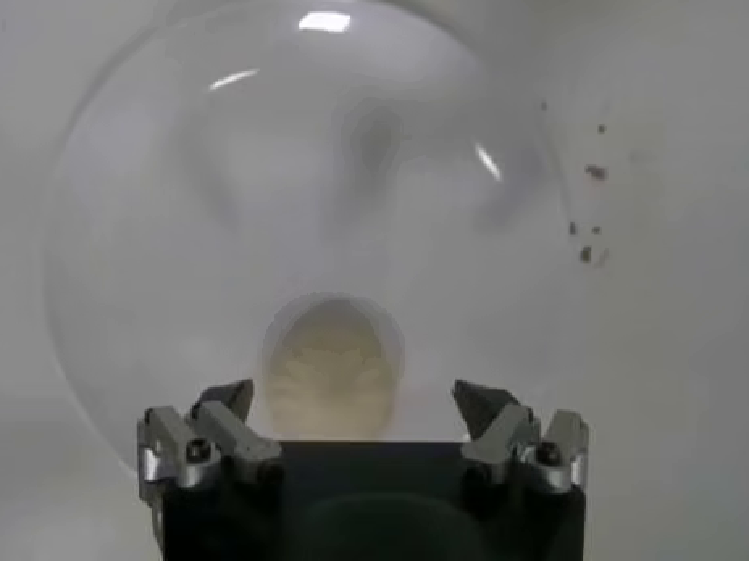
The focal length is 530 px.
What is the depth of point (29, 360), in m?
0.315
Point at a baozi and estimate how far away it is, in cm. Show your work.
Position in the image: (328, 363)
Edges: (265, 369), (397, 369)
Size in the image = 397 - 265 = 132 px
True size ≈ 8.4 cm
Distance from the camera = focal length × true size / size in the image = 530 × 8.4 / 132 = 33.7 cm
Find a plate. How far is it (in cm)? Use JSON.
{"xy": [163, 178], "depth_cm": 31.2}
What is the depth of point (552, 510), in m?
0.138
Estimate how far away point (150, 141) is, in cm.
30.6
